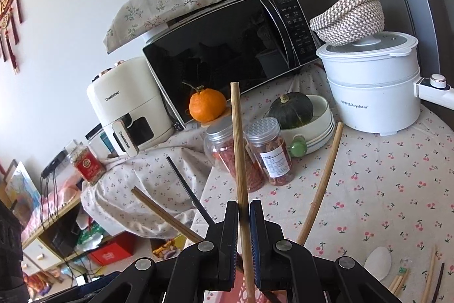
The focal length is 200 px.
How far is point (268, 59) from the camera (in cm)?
51.0
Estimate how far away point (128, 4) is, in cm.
32.8
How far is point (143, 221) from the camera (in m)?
0.605
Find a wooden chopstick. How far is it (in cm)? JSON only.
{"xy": [242, 194], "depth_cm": 12.6}
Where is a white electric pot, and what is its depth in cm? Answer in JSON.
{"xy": [378, 85], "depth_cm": 28.5}
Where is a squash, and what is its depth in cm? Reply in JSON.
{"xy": [207, 105], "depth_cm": 40.6}
